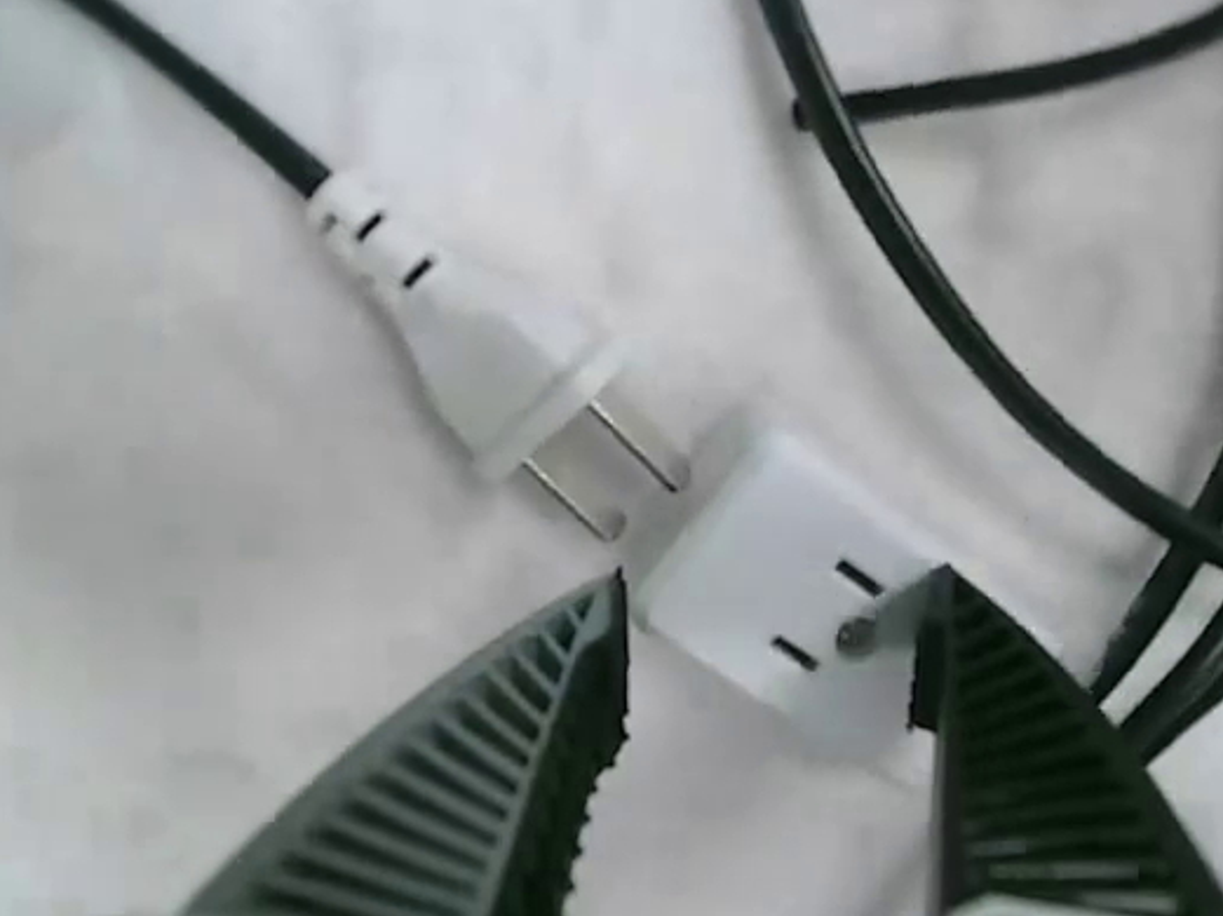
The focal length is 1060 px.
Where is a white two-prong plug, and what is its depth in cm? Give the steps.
Position in the image: (512, 362)
Edge pixels: (426, 389), (551, 301)
Apparent span = √((551 − 426)² + (389 − 301)²) = 153 px
Actual span ≈ 1.8 cm
Distance = focal length × actual span / apparent span = 1060 × 1.8 / 153 = 12.5 cm
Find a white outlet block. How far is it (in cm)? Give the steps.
Position in the image: (747, 567)
Edge pixels: (746, 690), (878, 504)
Apparent span = √((878 − 746)² + (690 − 504)²) = 228 px
Actual span ≈ 2.8 cm
Distance = focal length × actual span / apparent span = 1060 × 2.8 / 228 = 13.0 cm
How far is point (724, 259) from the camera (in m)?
0.127
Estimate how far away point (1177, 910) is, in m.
0.080
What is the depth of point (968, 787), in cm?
9.3
